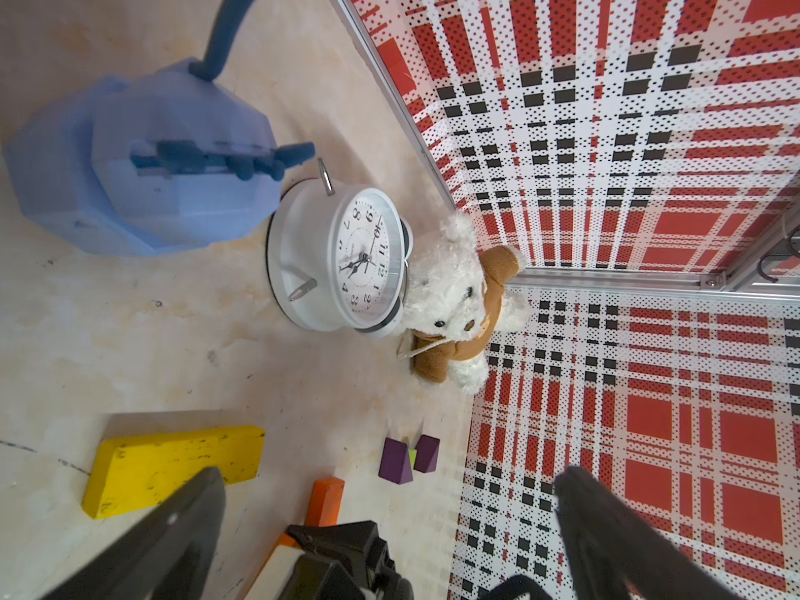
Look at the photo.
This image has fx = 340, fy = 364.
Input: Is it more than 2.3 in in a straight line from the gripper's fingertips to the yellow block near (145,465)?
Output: Yes.
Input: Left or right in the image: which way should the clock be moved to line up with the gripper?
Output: right
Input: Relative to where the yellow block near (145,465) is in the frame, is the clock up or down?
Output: up
